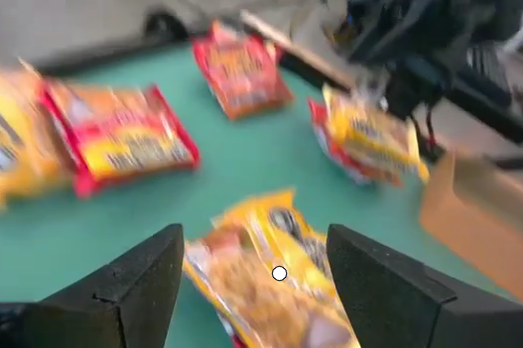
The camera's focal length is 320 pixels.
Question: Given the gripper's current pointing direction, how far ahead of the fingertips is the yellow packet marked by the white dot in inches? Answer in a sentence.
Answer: The remaining forward travel before the fingers are even with the yellow packet marked by the white dot is 3.6 inches.

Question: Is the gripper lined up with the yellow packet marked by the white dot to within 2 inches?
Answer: nope

